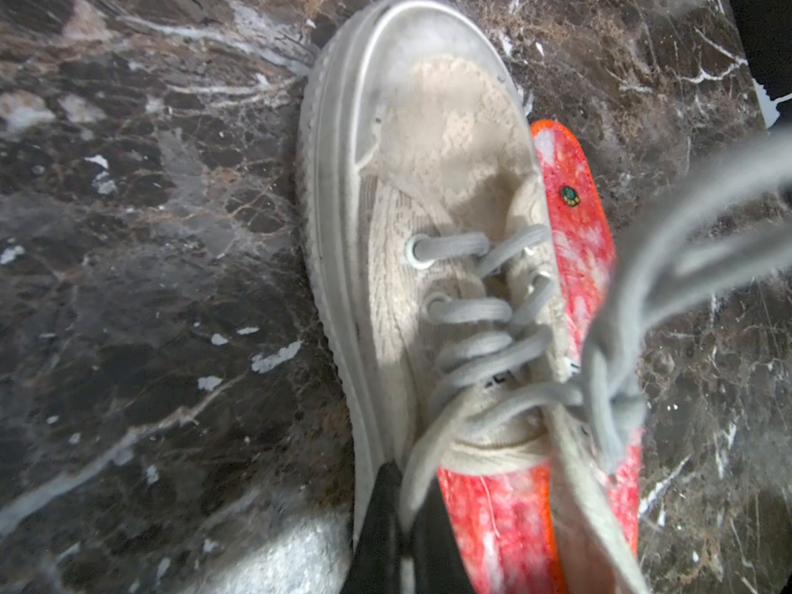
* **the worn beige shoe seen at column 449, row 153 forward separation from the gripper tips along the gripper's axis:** 7 cm
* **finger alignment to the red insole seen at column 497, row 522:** right 3 cm; down 1 cm
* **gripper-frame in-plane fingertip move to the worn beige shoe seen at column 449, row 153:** right 2 cm; up 7 cm
